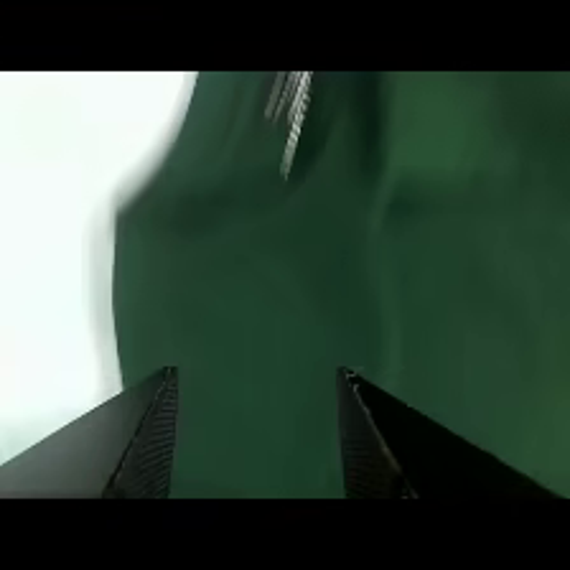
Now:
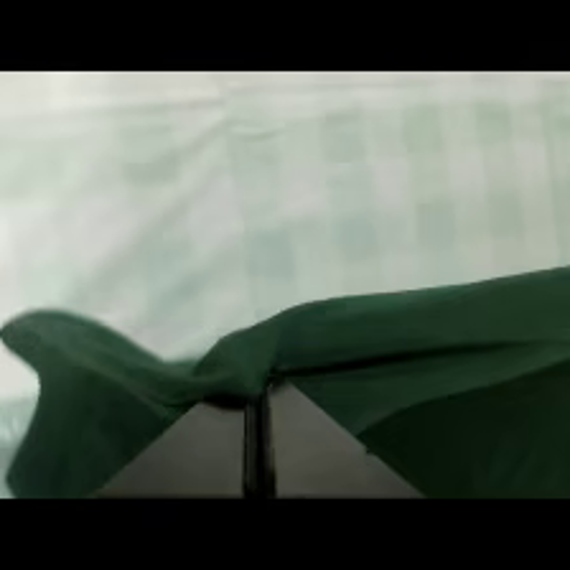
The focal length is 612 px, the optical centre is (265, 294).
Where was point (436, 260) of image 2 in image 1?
out of view
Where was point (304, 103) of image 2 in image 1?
out of view
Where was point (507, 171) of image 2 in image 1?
out of view
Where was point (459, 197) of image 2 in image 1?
out of view
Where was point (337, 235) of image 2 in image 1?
out of view
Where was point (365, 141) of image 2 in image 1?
out of view
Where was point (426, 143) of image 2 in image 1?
out of view
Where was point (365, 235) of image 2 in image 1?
out of view
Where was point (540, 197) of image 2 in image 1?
out of view
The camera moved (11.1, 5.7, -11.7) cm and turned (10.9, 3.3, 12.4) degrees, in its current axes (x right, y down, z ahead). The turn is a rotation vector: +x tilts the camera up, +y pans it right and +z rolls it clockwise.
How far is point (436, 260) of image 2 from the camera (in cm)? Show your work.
Match in image 1: out of view, so can't triangulate
Estimated depth ≈ 51.1 cm
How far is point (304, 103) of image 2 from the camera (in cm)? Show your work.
Match in image 1: out of view, so can't triangulate
Estimated depth ≈ 46.3 cm
